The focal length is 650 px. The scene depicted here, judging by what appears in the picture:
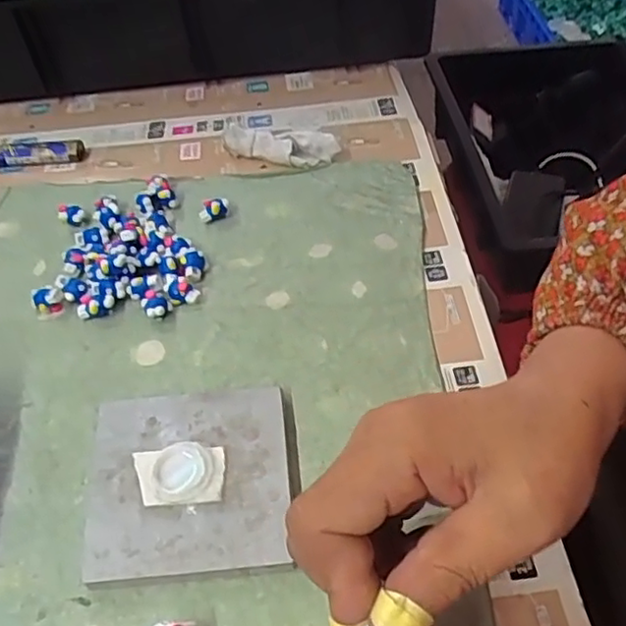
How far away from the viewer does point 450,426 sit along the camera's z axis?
217 millimetres

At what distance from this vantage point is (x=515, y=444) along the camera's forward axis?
213 mm

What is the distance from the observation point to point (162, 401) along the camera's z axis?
0.352 metres

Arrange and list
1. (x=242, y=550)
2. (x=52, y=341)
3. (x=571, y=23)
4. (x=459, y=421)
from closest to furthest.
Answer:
1. (x=459, y=421)
2. (x=242, y=550)
3. (x=52, y=341)
4. (x=571, y=23)

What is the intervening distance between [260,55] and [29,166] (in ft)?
0.731

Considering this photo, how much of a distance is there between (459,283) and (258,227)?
14.0cm

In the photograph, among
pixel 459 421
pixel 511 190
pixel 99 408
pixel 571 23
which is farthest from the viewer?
pixel 571 23

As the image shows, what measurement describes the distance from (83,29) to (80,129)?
8.0 centimetres

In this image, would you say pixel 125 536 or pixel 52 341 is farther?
pixel 52 341

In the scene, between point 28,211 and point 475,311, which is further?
point 28,211

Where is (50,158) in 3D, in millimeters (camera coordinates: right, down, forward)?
(-196, -114, 510)

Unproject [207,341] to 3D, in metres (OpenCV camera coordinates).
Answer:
(-0.062, 0.018, 0.388)

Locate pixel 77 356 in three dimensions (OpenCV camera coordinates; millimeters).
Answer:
(-137, 26, 387)

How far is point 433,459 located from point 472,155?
74.0 centimetres

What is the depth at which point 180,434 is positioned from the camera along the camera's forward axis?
337mm

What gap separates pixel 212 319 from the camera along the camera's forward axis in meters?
0.396

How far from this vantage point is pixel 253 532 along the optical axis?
30.0 cm

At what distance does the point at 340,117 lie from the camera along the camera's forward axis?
0.542 metres

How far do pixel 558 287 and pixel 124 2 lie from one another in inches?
15.99

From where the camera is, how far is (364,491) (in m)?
0.207

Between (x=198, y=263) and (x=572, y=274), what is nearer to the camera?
(x=572, y=274)

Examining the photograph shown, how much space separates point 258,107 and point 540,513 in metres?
0.446

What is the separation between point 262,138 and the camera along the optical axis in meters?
0.497
